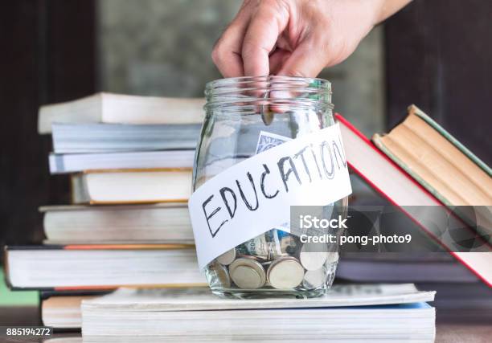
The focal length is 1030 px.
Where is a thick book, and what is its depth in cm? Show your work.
Position in the image: (101, 267)
Edges: (5, 267), (196, 265)
Span in the image = √((196 − 5)² + (267 − 265)²) = 191 px
Actual span ≈ 14.4 cm
Depth = focal length × actual span ÷ span in the image = 1030 × 14.4 ÷ 191 = 77.7 cm
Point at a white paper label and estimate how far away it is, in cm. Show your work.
Position in the image: (267, 191)
Edges: (193, 231), (342, 149)
Span in the image = √((342 − 193)² + (231 − 149)²) = 170 px
Actual span ≈ 11.1 cm
Depth = focal length × actual span ÷ span in the image = 1030 × 11.1 ÷ 170 = 67.3 cm
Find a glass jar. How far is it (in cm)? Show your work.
Position in the image: (241, 144)
Edges: (257, 78), (273, 295)
Span in the image = √((273 − 257)² + (295 − 78)²) = 218 px
Actual span ≈ 14.6 cm
Depth = focal length × actual span ÷ span in the image = 1030 × 14.6 ÷ 218 = 69.0 cm
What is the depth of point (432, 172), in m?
0.724
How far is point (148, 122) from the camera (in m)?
0.827
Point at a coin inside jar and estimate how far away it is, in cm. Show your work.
Position in the image: (285, 273)
Edges: (267, 277), (303, 268)
Span in the image = √((303 − 267)² + (277 − 268)²) = 37 px
Actual span ≈ 2.4 cm
Depth = focal length × actual span ÷ span in the image = 1030 × 2.4 ÷ 37 = 66.8 cm
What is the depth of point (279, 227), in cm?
65.8
